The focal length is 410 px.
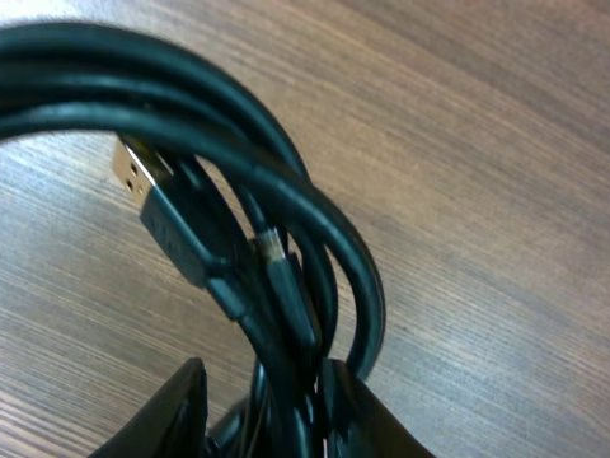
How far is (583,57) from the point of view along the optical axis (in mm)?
249

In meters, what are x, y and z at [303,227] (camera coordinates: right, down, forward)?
(-0.001, 0.000, 0.082)

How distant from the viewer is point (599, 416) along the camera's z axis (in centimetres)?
26.8

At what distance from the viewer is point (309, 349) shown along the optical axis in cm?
8.7

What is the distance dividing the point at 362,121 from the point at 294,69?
0.048 metres

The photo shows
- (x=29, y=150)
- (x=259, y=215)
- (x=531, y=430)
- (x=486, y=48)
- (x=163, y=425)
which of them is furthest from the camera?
(x=531, y=430)

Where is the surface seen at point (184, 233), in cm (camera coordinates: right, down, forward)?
(-2.3, 0.1, 7.6)

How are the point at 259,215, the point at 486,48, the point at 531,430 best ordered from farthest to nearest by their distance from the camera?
the point at 531,430, the point at 486,48, the point at 259,215

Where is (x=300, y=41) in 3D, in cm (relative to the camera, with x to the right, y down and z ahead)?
(-0.3, -10.3, 22.7)

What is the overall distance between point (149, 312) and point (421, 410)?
0.171 meters

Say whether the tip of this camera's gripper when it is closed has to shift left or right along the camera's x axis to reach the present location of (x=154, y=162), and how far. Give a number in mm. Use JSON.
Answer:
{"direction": "left", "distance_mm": 19}

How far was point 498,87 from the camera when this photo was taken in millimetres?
244

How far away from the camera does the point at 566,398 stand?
0.264 metres

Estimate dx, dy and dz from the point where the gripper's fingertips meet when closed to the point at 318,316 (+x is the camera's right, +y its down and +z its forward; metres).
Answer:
(0.012, -0.016, -0.004)

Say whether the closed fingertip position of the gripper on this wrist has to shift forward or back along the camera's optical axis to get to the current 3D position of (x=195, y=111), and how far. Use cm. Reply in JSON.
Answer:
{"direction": "back", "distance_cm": 2.2}

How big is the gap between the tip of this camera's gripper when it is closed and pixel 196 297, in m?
0.145

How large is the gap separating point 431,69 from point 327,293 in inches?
7.55

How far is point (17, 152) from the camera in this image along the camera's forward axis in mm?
210

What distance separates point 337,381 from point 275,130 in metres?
0.051

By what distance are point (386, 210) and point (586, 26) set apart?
0.509 feet

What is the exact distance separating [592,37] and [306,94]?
168 millimetres

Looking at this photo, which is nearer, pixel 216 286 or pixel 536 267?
pixel 216 286

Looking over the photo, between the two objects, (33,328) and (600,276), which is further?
(600,276)

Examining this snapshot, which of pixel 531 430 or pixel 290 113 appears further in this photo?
pixel 531 430

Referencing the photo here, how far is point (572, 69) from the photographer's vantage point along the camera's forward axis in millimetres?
249

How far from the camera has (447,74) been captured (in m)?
0.239

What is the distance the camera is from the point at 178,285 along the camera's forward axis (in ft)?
0.746
